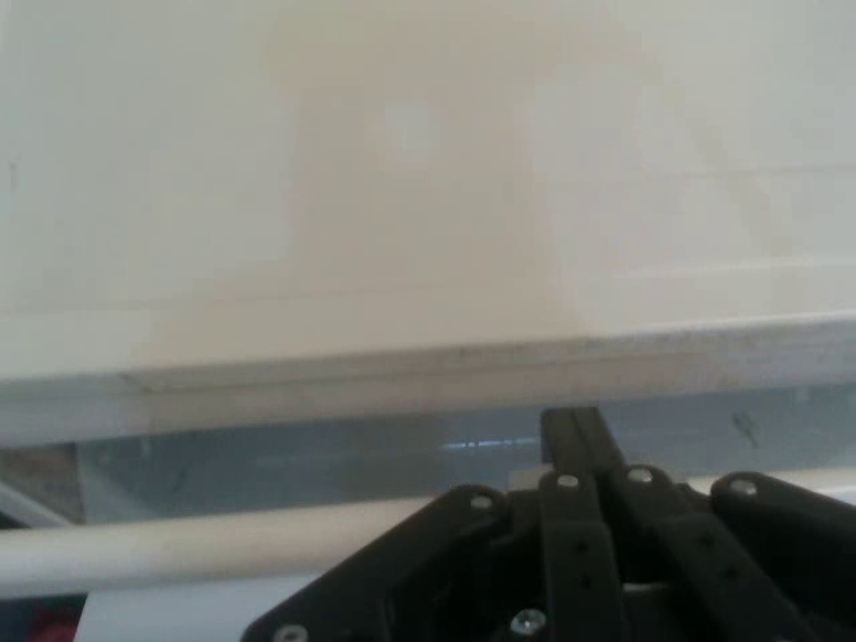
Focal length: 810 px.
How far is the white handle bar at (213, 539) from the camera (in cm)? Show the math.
Actual size: about 1.7 cm
Edge pixels: (212, 517), (217, 578)
Size in the image = sqrt((217 - 212)^2 + (578 - 517)^2) = 61 px
Distance from the camera = focal length * actual size / size in the image = 810 * 1.7 / 61 = 22.6 cm
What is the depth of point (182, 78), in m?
0.288
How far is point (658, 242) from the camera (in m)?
0.258
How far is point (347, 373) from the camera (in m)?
0.245
